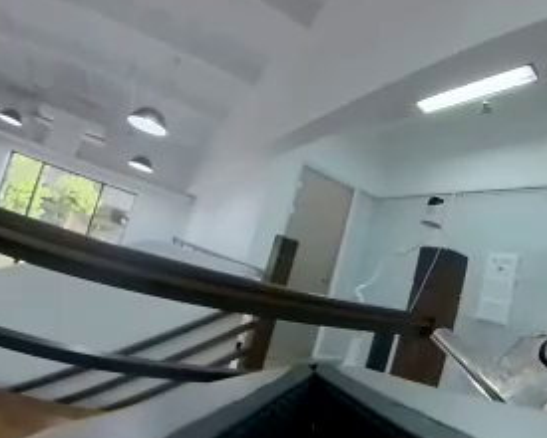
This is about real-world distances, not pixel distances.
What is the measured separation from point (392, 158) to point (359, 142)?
554mm

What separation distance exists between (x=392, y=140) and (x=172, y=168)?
15.524 ft

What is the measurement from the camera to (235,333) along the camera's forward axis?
7.368 ft

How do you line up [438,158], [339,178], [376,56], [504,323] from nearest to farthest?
[376,56]
[504,323]
[438,158]
[339,178]

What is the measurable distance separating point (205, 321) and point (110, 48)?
15.205 ft

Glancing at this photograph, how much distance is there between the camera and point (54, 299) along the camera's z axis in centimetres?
172.8

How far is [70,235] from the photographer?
526 millimetres

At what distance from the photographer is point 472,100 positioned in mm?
2424

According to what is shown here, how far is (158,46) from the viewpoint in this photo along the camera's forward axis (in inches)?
161.07

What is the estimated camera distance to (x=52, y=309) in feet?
5.623

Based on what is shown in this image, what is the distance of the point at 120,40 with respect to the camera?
407.6 cm

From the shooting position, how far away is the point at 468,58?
1.145 metres

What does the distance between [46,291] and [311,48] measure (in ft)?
10.154

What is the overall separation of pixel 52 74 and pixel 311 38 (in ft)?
16.491

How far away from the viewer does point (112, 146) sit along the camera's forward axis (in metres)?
6.018

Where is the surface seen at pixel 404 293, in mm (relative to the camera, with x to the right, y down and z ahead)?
(1557, 905, 3335)

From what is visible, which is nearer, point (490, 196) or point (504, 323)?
point (504, 323)

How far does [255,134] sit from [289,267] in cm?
190.1

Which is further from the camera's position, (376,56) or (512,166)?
(512,166)

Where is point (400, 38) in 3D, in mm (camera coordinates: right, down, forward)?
(745, -1100, 1559)

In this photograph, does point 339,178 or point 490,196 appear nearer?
point 490,196

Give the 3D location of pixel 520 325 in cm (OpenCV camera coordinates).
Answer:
(219.8, 98.0, 210.9)

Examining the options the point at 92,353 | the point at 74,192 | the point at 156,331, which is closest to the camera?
the point at 92,353
